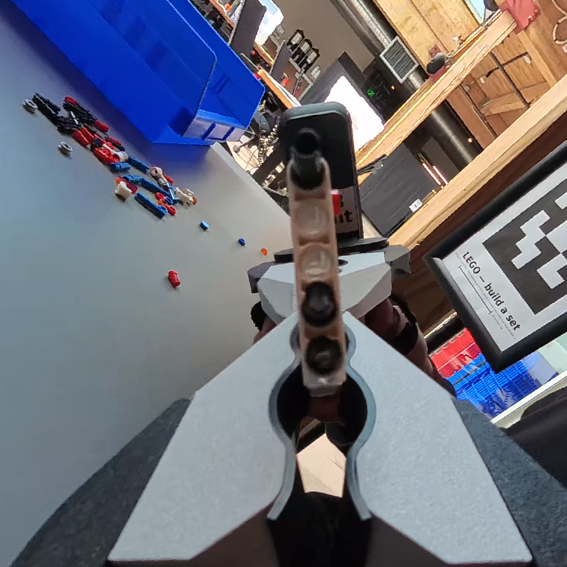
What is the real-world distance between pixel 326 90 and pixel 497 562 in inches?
181.42

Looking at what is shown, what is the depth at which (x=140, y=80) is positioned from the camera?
45.5cm

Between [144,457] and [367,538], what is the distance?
1.72 inches

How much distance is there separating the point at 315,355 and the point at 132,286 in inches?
8.08

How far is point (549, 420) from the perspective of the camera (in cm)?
27.8

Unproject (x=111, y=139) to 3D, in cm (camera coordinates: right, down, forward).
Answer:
(-13.4, -10.9, 39.5)

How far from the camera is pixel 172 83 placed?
17.62 inches

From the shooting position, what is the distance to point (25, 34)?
434 mm

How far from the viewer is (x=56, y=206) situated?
10.77 inches

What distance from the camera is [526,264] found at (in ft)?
2.046

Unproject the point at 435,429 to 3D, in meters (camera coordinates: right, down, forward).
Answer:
(0.032, 0.030, 0.082)

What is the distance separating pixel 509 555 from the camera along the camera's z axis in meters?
0.055

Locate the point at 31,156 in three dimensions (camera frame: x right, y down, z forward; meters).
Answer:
(-0.147, -0.070, 0.295)

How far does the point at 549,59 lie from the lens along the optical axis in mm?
4859

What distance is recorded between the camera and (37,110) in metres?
0.344
